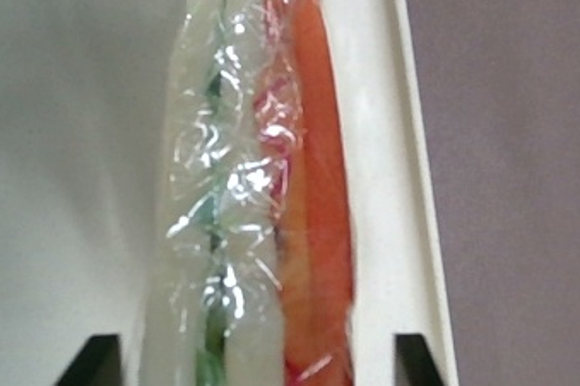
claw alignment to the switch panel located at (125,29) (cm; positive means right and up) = No switch panel visible
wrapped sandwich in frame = Yes
